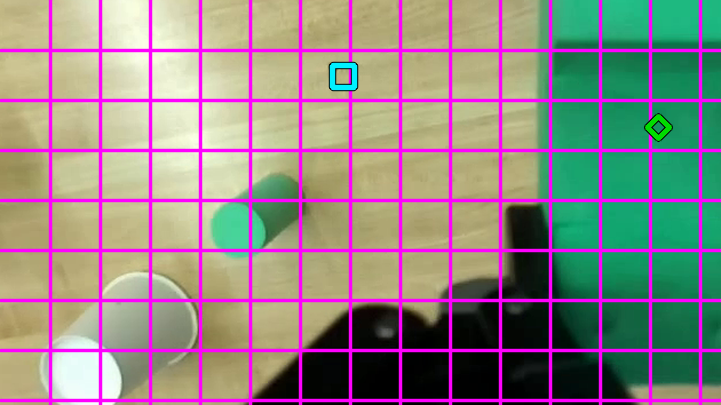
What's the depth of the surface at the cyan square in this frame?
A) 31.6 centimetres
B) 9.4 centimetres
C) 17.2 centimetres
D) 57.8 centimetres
D
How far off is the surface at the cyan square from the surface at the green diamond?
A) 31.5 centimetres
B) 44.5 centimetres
B
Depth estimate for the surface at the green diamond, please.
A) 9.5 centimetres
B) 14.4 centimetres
B
